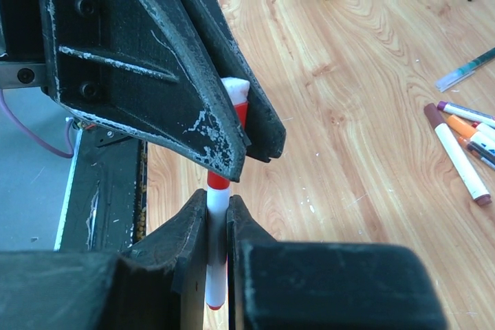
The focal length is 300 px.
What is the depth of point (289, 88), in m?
0.426
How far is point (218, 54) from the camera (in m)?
0.101
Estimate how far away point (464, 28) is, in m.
0.379
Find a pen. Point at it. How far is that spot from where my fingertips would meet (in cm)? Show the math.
Where the fingertips would meet: at (218, 199), depth ≈ 14.9 cm
Pen: at (470, 179), depth ≈ 28.4 cm
Ahead = object depth − fingertip depth = 28.4 − 14.9 = 13.5 cm
Right of the fingertips ≈ 24.0 cm
Down from the fingertips ≈ -0.3 cm
Straight-line distance = √(ahead² + right² + down²) = √(13.5² + 24.0² + (-0.3)²) = 27.5 cm
